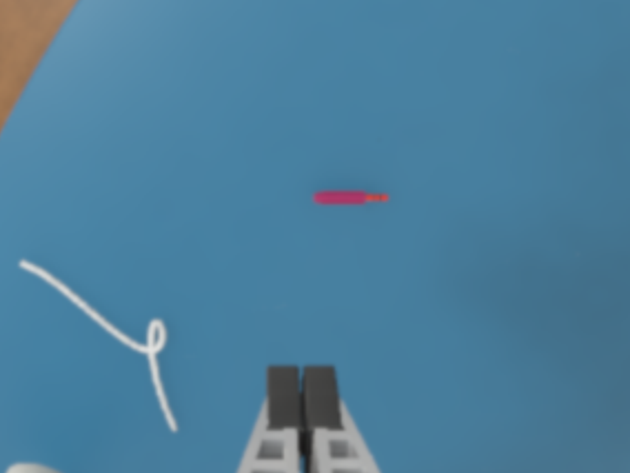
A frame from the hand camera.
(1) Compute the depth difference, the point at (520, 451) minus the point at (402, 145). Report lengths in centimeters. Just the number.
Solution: 15.5
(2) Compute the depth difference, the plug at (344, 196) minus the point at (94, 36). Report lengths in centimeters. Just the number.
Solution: 5.1
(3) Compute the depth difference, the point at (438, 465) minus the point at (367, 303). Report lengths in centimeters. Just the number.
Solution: 10.1
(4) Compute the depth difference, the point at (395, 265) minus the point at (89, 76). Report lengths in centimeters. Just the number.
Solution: 7.5
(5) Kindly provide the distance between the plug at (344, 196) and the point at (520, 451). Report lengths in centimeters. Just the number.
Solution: 32.9
